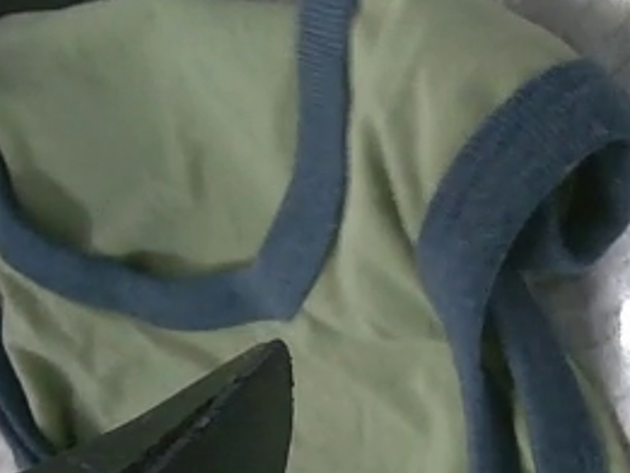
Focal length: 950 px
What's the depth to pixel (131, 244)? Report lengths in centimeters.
29.6 cm.
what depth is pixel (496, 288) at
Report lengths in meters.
0.178 m.
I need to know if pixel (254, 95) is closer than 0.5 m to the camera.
Yes.
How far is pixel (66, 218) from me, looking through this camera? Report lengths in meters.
0.309 m.
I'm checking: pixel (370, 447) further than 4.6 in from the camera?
Yes.
